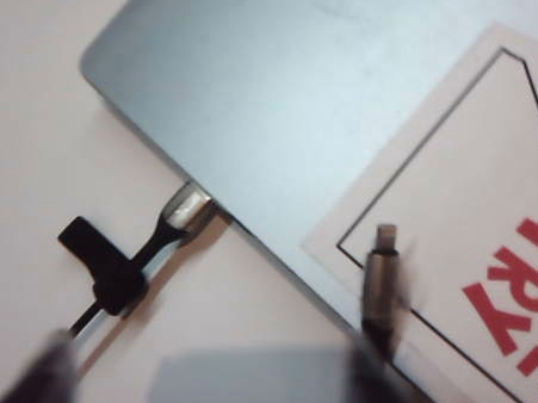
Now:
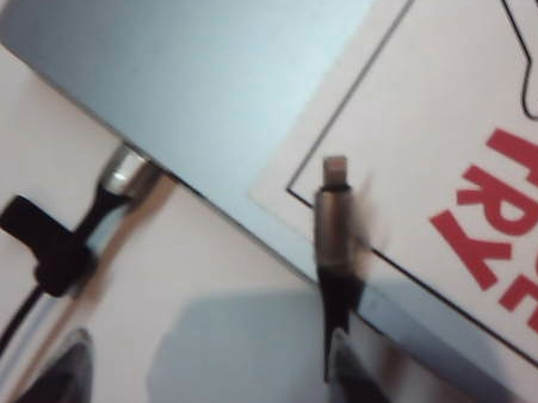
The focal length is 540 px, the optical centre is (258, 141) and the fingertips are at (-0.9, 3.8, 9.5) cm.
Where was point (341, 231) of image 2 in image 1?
[388, 290]
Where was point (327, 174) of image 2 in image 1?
[379, 239]
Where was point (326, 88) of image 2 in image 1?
[379, 162]
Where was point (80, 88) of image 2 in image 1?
[154, 128]
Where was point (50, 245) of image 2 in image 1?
[108, 267]
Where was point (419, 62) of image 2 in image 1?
[463, 151]
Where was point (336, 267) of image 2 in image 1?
[381, 321]
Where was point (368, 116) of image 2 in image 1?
[415, 191]
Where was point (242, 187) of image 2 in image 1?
[297, 238]
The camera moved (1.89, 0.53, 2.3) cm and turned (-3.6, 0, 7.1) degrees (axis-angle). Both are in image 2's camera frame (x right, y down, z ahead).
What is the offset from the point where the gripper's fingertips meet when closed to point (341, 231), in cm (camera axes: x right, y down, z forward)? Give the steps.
In image 1: (388, 290)
Lens distortion: small
Without the rotation = (388, 290) rotated by (3.6, 0, -7.1) degrees = (401, 237)
Parallax in x = 401 - 341 = 60 px
Pixels from centre = 401 - 258 = 143 px
Depth = (focal length * move right - pixels from centre * move ahead) / parallax = (540 * 1.89 - 143 * 2.3) / 60 = (1020.6 - 328.9) / 60 = 691.7 / 60 = 11.5 cm
Right of the camera = (x - centre x) * depth / focal length = (341 - 258) * 11.5 / 540 = 1.8 cm
Down from the camera = (y - centre y) * depth / focal length = (231 - 141) * 11.5 / 540 = 1.9 cm
Offset = (right, down, depth) - fingertips = (1.8, 1.9, 11.5) - (-0.9, 3.8, 9.5) = (2.7, -1.9, 2.0) cm
Is that point where the fingertips would close? no
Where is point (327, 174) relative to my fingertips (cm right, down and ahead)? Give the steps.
In image 1: (379, 239)
Lens distortion: small
Without the rotation = (379, 239) rotated by (3.6, 0, -7.1) degrees = (387, 189)
Parallax in x = 387 - 327 = 60 px
Pixels from centre = 387 - 258 = 129 px
Depth = (focal length * move right - pixels from centre * move ahead) / parallax = (540 * 1.89 - 129 * 2.3) / 60 = (1020.6 - 296.7) / 60 = 723.9 / 60 = 12.1 cm
Right of the camera = (x - centre x) * depth / focal length = (327 - 258) * 12.1 / 540 = 1.5 cm
Down from the camera = (y - centre y) * depth / focal length = (174 - 141) * 12.1 / 540 = 0.7 cm
Offset = (right, down, depth) - fingertips = (1.5, 0.7, 12.1) - (-0.9, 3.8, 9.5) = (2.4, -3.1, 2.6) cm
Is that point where the fingertips would close? no
